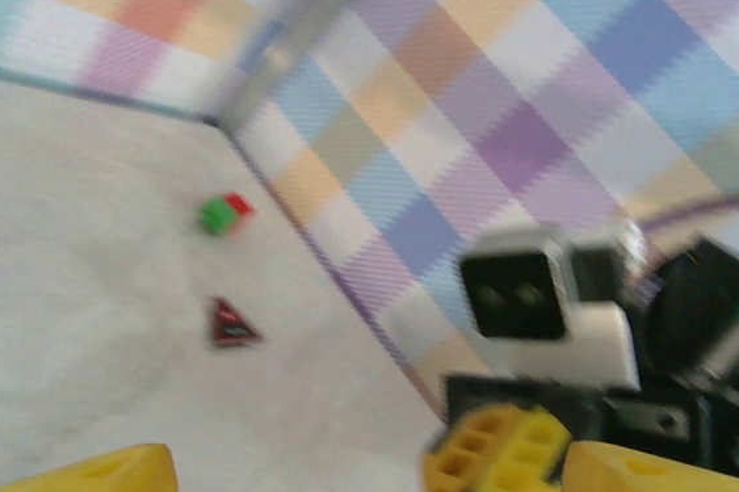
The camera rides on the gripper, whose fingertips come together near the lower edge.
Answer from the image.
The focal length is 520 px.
Q: Sideways adjustment for the triangle, in cm? Answer in a sentence.
A: The left/right gap between the gripper fingers and the triangle measures 12.4cm to the left.
Q: In gripper-forward terms, how far away is the triangle from the tips, in cm? Answer in a sentence.
A: Measured along the approach axis, the fingertips are short of the triangle by 34.3cm.
